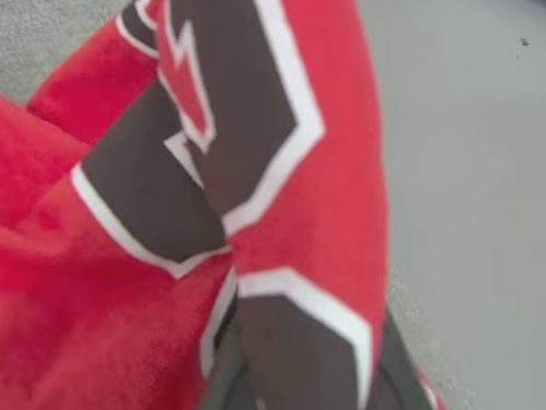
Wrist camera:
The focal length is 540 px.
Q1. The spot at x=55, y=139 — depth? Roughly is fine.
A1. 140 millimetres

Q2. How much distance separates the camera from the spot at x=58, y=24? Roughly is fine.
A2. 178 millimetres

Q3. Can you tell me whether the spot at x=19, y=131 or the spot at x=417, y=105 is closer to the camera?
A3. the spot at x=19, y=131

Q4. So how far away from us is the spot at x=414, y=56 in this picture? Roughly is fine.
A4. 712 millimetres

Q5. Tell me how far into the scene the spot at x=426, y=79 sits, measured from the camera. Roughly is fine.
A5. 703 millimetres

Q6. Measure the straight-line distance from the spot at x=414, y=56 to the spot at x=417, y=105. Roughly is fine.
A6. 84 millimetres

